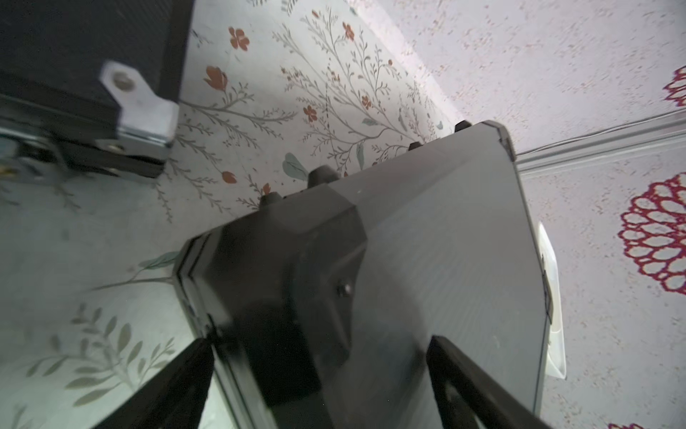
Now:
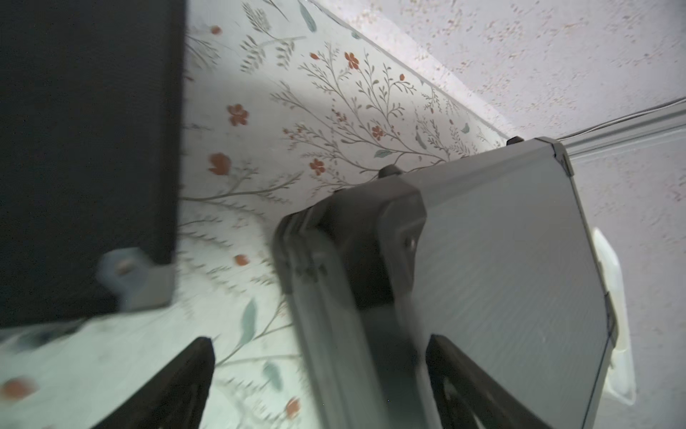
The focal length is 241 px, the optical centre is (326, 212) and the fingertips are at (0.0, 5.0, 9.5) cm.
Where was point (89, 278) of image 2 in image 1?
[87, 80]
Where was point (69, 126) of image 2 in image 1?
out of view
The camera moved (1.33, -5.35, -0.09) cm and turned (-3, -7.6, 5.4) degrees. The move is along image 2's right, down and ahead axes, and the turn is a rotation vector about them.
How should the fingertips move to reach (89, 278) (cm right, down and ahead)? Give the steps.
Match in image 1: (87, 80)
Lens distortion: small
With the camera's turn undone = (87, 80) rotated by (3, 7.6, -5.4) degrees = (128, 99)
Disparity in y = 99 - 278 = -179 px
Pixels from centre = 99 - 212 = -113 px
Depth = (focal length * move down - pixels from centre * move ahead) / disparity = (241 * (-5.35) - (-113) * (-0.09)) / (-179) = (-1289.35 - 10.17) / (-179) = -1299.52 / (-179) = 7.3 cm
Right of the camera = (x - centre x) * depth / focal length = (89 - 326) * 7.3 / 241 = -7.2 cm
Down from the camera = (y - centre y) * depth / focal length = (278 - 212) * 7.3 / 241 = 2.0 cm
Offset = (right, down, depth) - fingertips = (-7.2, 2.0, 7.3) - (0.0, 5.0, 9.5) = (-7.2, -3.0, -2.2) cm
Would closing now pinch that exact spot? no
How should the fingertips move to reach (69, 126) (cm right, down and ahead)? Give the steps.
Match in image 1: out of view, so can't triangulate
Depth by eye ≈ 8.5 cm
Right of the camera = (x - centre x) * depth / focal length = (69 - 326) * 8.5 / 241 = -9.1 cm
Down from the camera = (y - centre y) * depth / focal length = (126 - 212) * 8.5 / 241 = -3.0 cm
Offset = (right, down, depth) - fingertips = (-9.1, -3.0, 8.5) - (0.0, 5.0, 9.5) = (-9.1, -8.0, -1.0) cm
Would closing now pinch that exact spot? no
